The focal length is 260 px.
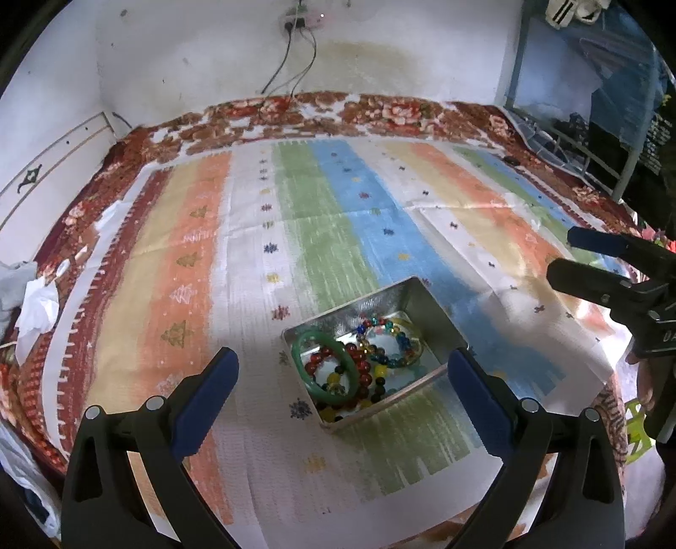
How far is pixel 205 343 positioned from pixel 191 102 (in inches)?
45.76

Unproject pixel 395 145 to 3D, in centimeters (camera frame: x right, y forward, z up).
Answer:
(16.5, 72.9, 42.0)

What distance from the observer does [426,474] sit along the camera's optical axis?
0.161 m

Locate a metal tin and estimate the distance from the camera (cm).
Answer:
[440,313], 23.1 cm

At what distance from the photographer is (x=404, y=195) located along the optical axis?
50.6 cm

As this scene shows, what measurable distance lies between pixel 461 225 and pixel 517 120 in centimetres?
116.9

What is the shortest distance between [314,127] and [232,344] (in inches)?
32.26

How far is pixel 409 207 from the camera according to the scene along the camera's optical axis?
1.560 feet

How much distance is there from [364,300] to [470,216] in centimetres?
37.8

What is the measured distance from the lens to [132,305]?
0.918ft

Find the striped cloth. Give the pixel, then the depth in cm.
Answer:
(254,237), 39.3 cm

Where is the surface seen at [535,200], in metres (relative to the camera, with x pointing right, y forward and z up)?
(0.582, 0.596, 0.235)

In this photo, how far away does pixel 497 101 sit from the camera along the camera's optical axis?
1050mm

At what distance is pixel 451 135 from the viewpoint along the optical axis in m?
0.907

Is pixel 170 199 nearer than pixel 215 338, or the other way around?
pixel 215 338

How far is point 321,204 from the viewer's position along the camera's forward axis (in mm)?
464

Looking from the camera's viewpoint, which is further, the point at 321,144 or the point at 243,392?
the point at 321,144

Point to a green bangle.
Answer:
[311,376]

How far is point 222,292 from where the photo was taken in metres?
0.315

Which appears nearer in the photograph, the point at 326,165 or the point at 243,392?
the point at 243,392
